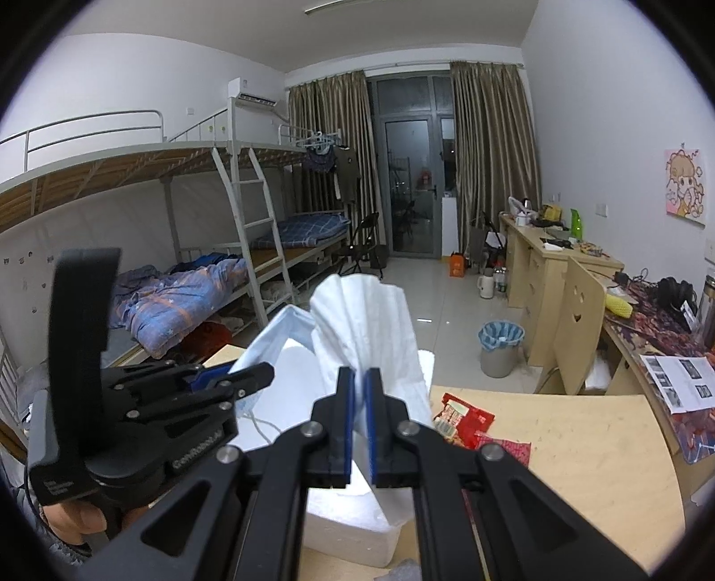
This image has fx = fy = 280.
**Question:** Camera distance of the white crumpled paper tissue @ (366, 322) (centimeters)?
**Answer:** About 12.6 centimeters

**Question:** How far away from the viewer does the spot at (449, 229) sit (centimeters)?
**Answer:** About 331.4 centimeters

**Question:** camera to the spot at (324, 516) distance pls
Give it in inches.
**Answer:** About 4.7 inches

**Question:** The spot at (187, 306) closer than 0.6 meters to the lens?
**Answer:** Nope

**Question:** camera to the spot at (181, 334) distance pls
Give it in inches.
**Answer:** About 49.3 inches

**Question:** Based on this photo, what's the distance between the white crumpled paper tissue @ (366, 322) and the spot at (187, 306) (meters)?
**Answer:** About 1.405 meters

